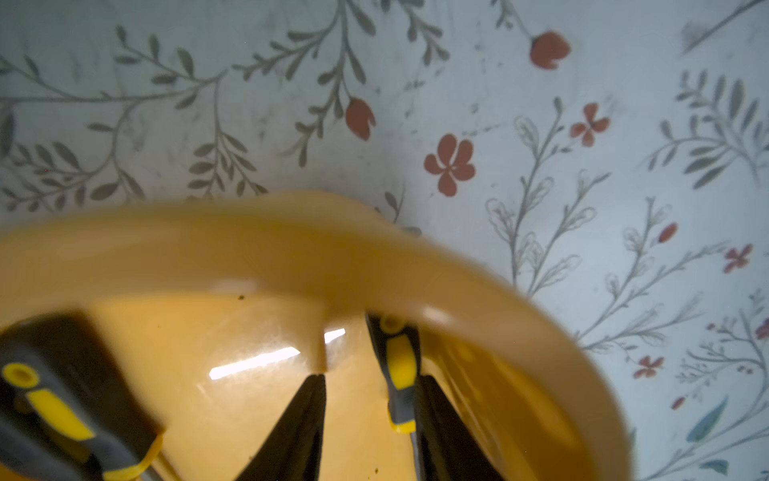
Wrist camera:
### Give me the fingertip distance to the black-and-yellow-handled steel file located at (57, 366). Give it in cm. Leave out the unit.
9.7

